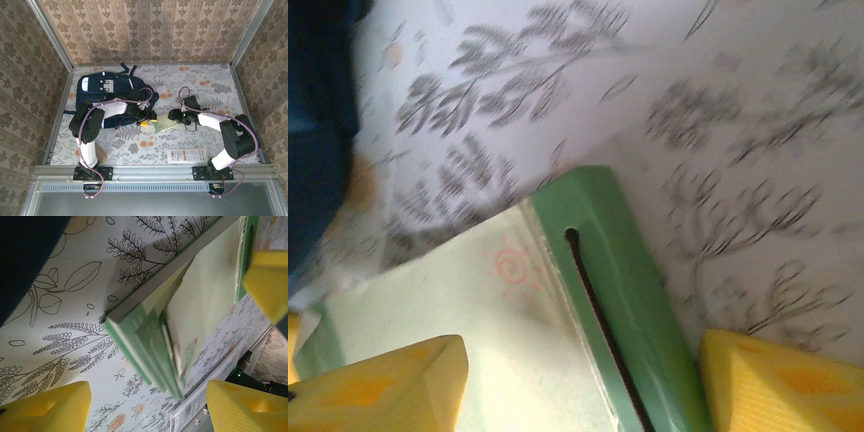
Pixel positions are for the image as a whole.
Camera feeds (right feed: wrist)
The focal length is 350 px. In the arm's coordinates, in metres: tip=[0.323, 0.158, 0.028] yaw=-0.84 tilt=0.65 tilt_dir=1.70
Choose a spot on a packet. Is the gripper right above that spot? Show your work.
Packet: at (513, 360)
Where the gripper would land: (582, 349)
Error right in the image ≈ -0.028 m
Error up in the image ≈ -0.011 m
Image right, in the arm's axes = (cos(yaw), sin(yaw)) = (cos(-0.84), sin(-0.84)) = (0.667, -0.745)
Image up, in the arm's axes = (-sin(yaw), cos(yaw)) = (0.745, 0.667)
Move = error right * image right + error up * image up = -0.028 * (0.667, -0.745) + (-0.011) * (0.745, 0.667) = (-0.027, 0.014) m
Target = tip + move = (0.323, 0.158) + (-0.027, 0.014) = (0.296, 0.172) m
Length of the move = sqrt((-0.027)^2 + 0.014^2) = 0.030 m
Lined up (within 0.02 m)? 0.030 >= 0.02, so no
